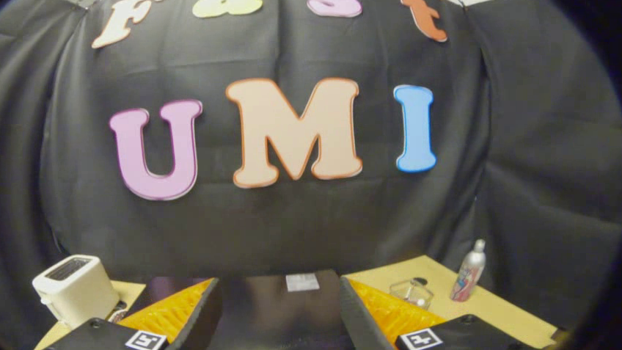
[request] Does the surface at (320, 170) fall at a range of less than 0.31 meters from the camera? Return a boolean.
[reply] False
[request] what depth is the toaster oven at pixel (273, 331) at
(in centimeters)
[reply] 22.3 centimeters.
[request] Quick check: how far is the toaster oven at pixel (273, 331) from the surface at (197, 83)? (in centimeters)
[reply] 65.7 centimeters.
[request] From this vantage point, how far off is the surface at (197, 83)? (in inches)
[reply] 21.9 inches.
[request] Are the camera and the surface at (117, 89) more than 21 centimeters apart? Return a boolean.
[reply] True
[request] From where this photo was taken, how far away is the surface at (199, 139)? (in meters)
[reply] 0.574 meters.
